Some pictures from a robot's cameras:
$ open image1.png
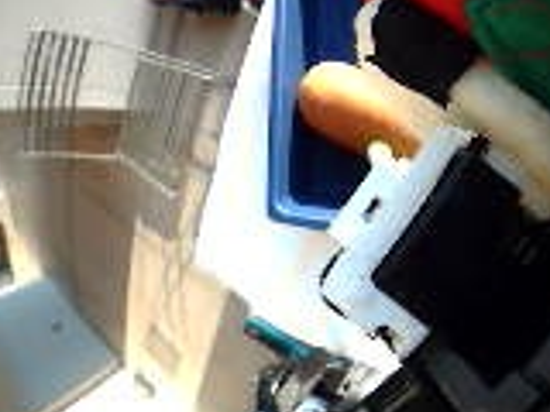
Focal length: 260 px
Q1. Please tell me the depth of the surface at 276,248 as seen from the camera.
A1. approximately 383mm

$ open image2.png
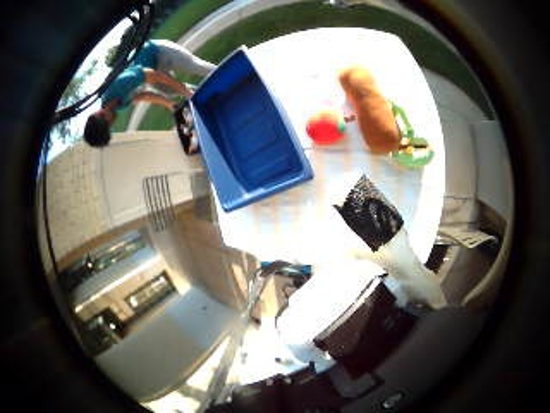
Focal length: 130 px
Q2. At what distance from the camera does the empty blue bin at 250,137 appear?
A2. approximately 350mm

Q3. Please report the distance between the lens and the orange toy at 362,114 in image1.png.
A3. approximately 216mm

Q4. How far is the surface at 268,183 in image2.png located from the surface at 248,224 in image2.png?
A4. approximately 168mm

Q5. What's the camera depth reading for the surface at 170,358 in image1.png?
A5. approximately 1996mm

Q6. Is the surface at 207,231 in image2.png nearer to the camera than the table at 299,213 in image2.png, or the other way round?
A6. the table at 299,213 in image2.png

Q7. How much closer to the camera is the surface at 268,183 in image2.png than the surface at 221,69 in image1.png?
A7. 844mm

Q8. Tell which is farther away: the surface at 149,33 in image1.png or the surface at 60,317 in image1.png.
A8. the surface at 60,317 in image1.png

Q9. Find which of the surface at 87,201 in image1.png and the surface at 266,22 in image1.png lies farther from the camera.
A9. the surface at 87,201 in image1.png

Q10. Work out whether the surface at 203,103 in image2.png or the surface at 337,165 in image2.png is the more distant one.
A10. the surface at 203,103 in image2.png

